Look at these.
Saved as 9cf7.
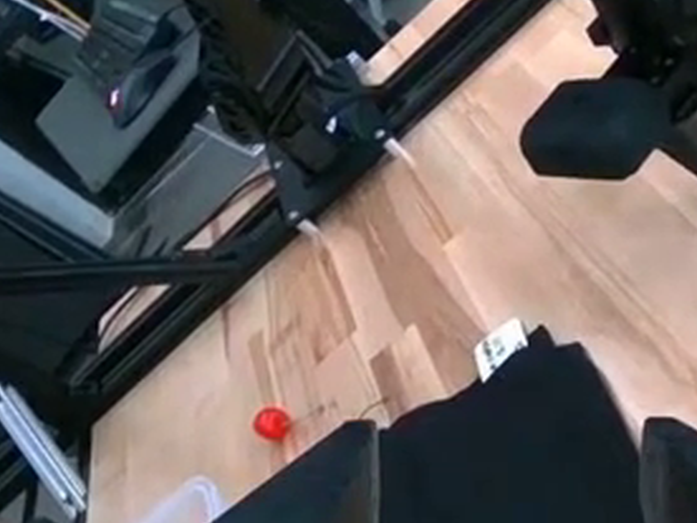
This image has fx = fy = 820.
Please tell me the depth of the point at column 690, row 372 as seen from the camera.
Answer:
The depth is 0.40 meters.
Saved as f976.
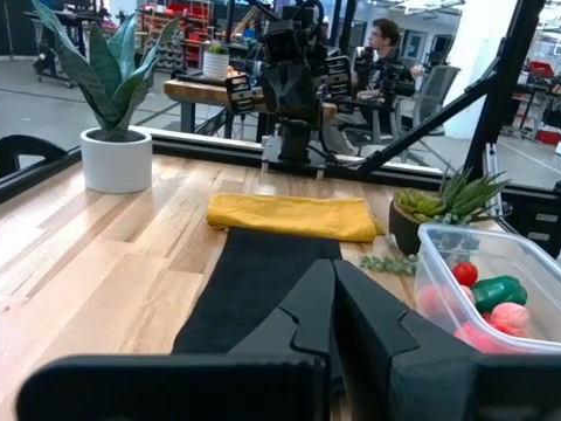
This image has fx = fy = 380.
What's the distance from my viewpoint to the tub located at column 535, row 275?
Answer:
Looks like 0.35 meters.
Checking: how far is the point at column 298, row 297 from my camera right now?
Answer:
0.08 meters or so.
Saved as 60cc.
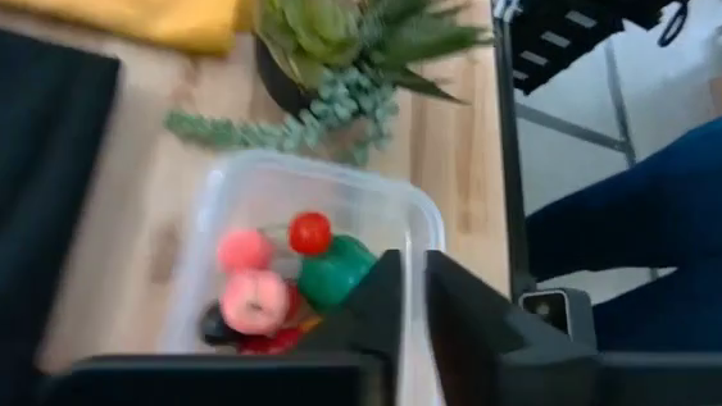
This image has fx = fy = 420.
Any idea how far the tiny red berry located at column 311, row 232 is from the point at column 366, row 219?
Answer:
0.08 meters
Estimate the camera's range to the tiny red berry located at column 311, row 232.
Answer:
Estimated at 0.23 meters.
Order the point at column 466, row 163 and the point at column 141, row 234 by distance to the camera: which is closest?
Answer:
That's the point at column 141, row 234.
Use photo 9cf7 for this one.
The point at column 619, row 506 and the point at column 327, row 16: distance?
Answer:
Roughly 1.03 meters.
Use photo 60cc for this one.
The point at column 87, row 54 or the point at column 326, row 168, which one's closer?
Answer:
The point at column 326, row 168 sits closer.
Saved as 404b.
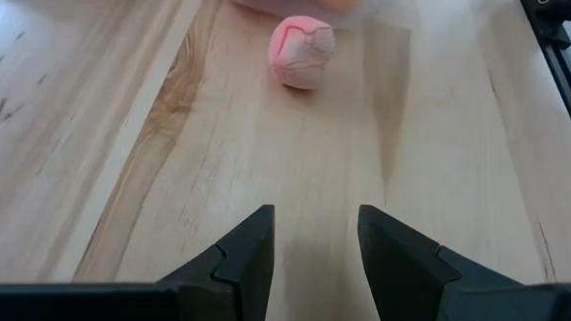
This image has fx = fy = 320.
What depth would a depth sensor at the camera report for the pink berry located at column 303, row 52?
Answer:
Maybe 0.13 meters.
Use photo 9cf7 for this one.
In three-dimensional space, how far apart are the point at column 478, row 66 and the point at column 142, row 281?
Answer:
Estimated: 0.37 meters.
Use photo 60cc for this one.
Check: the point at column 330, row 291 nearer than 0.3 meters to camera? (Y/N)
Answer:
Y.
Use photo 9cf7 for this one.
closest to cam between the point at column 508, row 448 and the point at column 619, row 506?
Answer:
The closer one is the point at column 619, row 506.
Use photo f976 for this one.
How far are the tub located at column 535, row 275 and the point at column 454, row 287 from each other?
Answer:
It's about 0.13 meters.
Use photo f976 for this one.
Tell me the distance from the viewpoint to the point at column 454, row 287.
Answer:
0.28 meters or so.
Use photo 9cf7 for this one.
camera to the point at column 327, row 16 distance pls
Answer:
About 1.27 meters.
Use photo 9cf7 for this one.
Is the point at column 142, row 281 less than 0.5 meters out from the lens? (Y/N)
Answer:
N.
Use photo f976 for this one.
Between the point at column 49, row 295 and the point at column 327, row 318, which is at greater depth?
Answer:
That's the point at column 49, row 295.
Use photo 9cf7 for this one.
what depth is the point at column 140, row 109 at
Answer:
Maybe 1.22 meters.
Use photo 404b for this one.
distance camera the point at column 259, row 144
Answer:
Looks like 0.13 meters.
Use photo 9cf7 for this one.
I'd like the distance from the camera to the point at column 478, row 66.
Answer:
0.75 meters or so.
